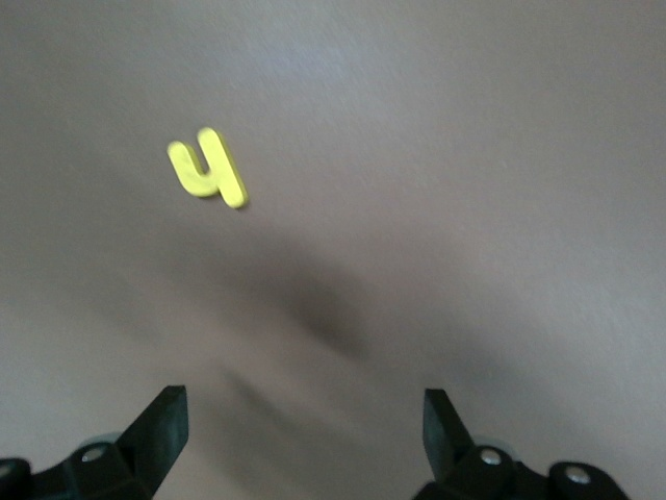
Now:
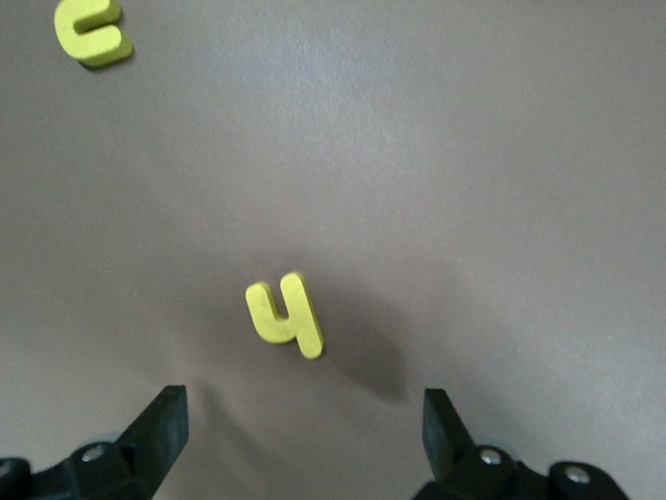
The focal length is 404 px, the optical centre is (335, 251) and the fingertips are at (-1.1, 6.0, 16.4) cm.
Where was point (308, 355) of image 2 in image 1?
[232, 203]
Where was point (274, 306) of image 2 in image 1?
[196, 162]
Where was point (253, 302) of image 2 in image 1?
[176, 159]
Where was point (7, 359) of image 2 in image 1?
out of view
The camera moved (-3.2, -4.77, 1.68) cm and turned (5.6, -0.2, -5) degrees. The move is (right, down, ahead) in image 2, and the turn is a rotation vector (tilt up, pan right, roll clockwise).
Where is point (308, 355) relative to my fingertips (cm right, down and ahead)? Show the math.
Same point in image 1: (232, 203)
Lens distortion: small
Corrected for the turn = (232, 203) rotated by (-5.6, 0.2, 5) degrees = (237, 234)
Disparity in y = 234 - 355 = -121 px
Pixels from centre = 234 - 251 = -17 px
Depth = (focal length * move down - pixels from centre * move ahead) / disparity = (404 * (-4.77) - (-17) * 1.68) / (-121) = (-1927.08 - (-28.56)) / (-121) = -1898.52 / (-121) = 15.7 cm
Right of the camera = (x - centre x) * depth / focal length = (308 - 335) * 15.7 / 404 = -1.0 cm
Down from the camera = (y - centre y) * depth / focal length = (355 - 251) * 15.7 / 404 = 4.0 cm
Offset = (right, down, depth) - fingertips = (-1.0, 4.0, 15.7) - (-1.1, 6.0, 16.4) = (0.1, -2.0, -0.7) cm
Would the fingertips close on that exact spot? no
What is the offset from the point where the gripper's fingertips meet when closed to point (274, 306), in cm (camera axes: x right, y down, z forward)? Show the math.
Same point in image 1: (196, 162)
Lens distortion: small
Corrected for the turn = (196, 162) rotated by (-5.6, 0.2, 5) degrees = (206, 191)
Disparity in y = 191 - 306 = -115 px
Pixels from centre = 191 - 251 = -60 px
Depth = (focal length * move down - pixels from centre * move ahead) / disparity = (404 * (-4.77) - (-60) * 1.68) / (-115) = (-1927.08 - (-100.8)) / (-115) = -1826.28 / (-115) = 15.9 cm
Right of the camera = (x - centre x) * depth / focal length = (274 - 335) * 15.9 / 404 = -2.4 cm
Down from the camera = (y - centre y) * depth / focal length = (306 - 251) * 15.9 / 404 = 2.2 cm
Offset = (right, down, depth) - fingertips = (-2.4, 2.2, 15.9) - (-1.1, 6.0, 16.4) = (-1.3, -3.8, -0.5) cm
Would the fingertips close on that exact spot? no
